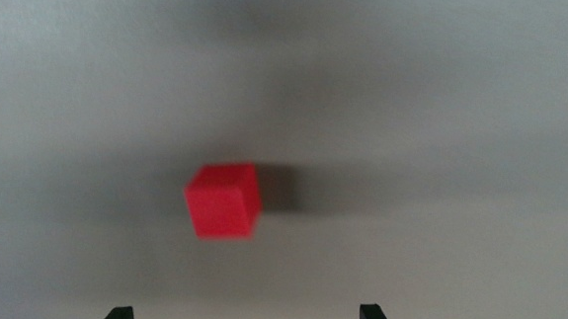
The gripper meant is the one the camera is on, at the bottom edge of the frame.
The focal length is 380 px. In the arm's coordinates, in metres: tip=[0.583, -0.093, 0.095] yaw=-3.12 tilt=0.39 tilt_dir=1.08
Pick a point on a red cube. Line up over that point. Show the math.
Red cube: at (223, 199)
Spot straight below the gripper: (286, 192)
Offset right in the image ≈ -0.032 m
Offset up in the image ≈ 0.013 m
Image right, in the arm's axes = (cos(yaw), sin(yaw)) = (cos(-3.12), sin(-3.12)) = (-1.000, -0.022)
Image up, in the arm's axes = (-sin(yaw), cos(yaw)) = (0.022, -1.000)
Move = offset right × image right + offset up × image up = -0.032 × (-1.000, -0.022) + 0.013 × (0.022, -1.000) = (0.032, -0.012) m
New position = tip + move = (0.583, -0.093) + (0.032, -0.012) = (0.615, -0.105) m
Length of the move = √(0.032² + (-0.012)²) = 0.034 m
Lined up before moving (within 0.02 m)? 0.034 ≥ 0.02, so no
